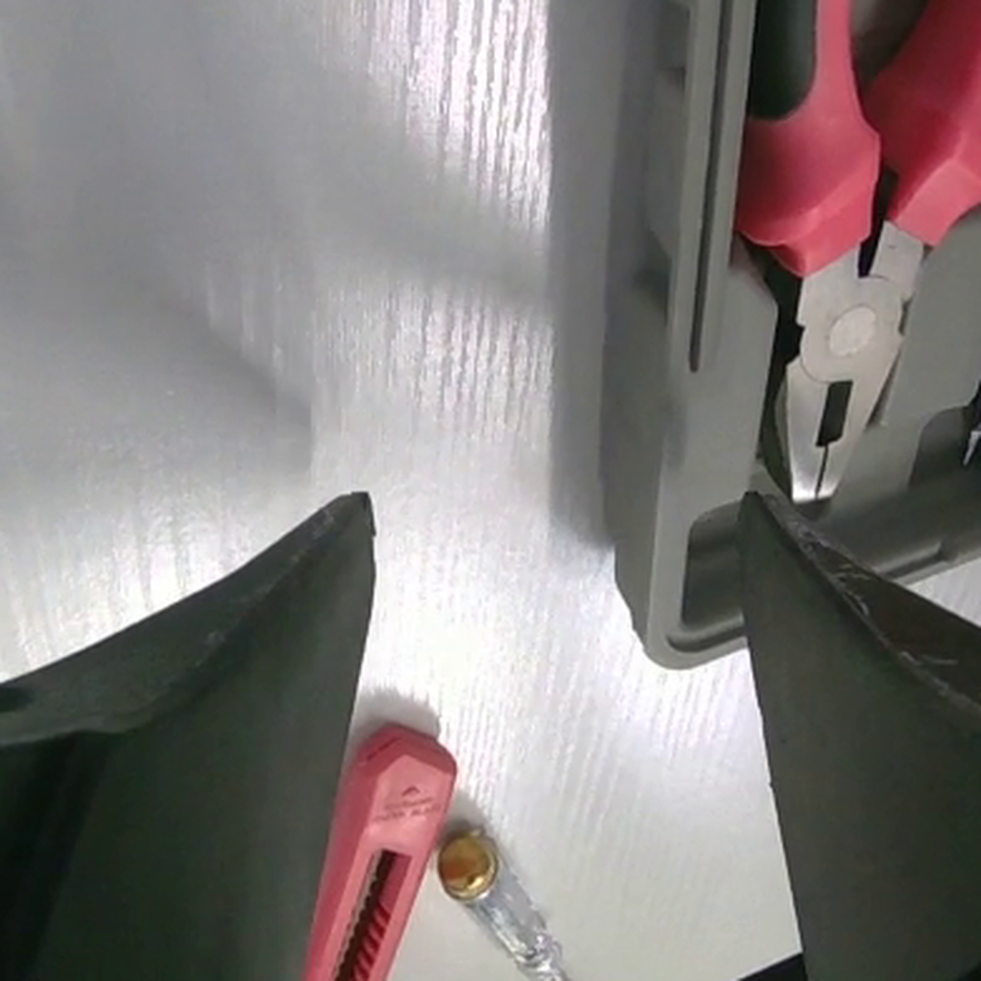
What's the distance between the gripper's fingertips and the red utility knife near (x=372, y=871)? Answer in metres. Approx. 0.105 metres
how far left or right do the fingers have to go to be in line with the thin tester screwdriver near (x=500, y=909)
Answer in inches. Left 0.5 inches
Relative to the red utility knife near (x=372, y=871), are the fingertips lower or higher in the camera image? Higher
